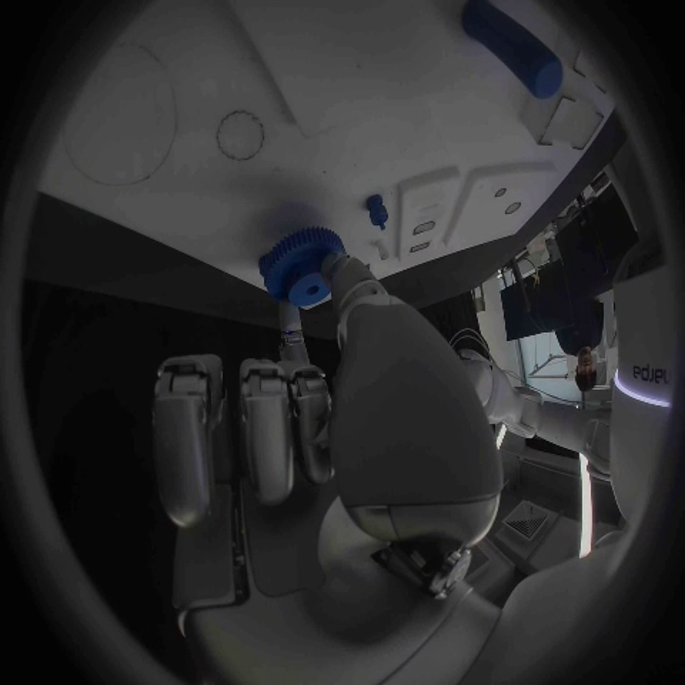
the spot at column 487, row 189 depth estimate (cm) ... 12.1
depth to the spot at column 177, row 241 (cm) ... 10.4
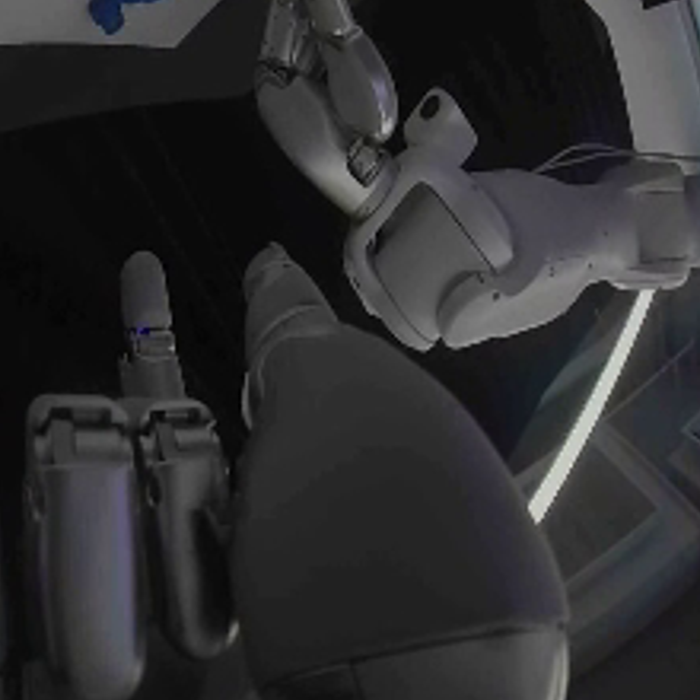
the spot at column 93, row 30 depth estimate (cm) ... 24.7
depth to the spot at column 602, row 539 (cm) ... 233.3
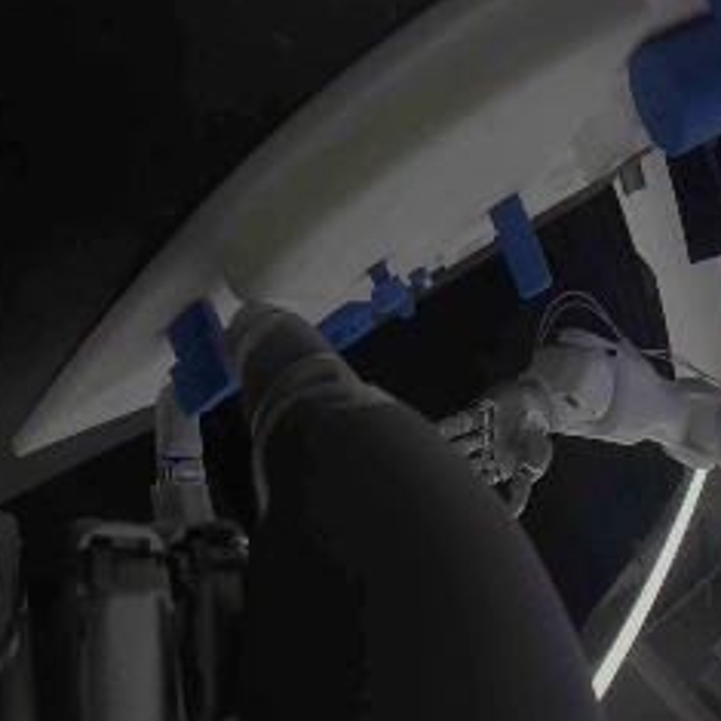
the spot at column 78, row 363 depth estimate (cm) ... 10.9
depth to the spot at column 161, row 210 (cm) ... 8.3
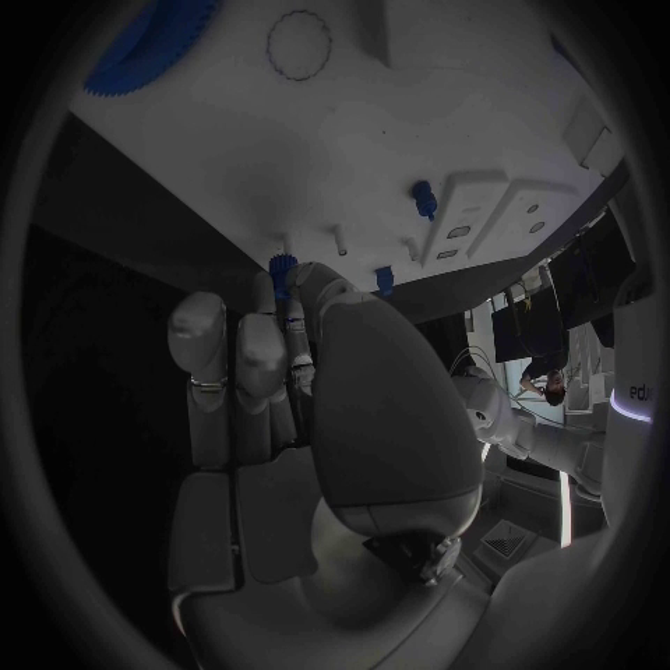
the spot at column 356, row 219 depth estimate (cm) ... 13.3
depth to the spot at column 434, row 258 (cm) ... 18.8
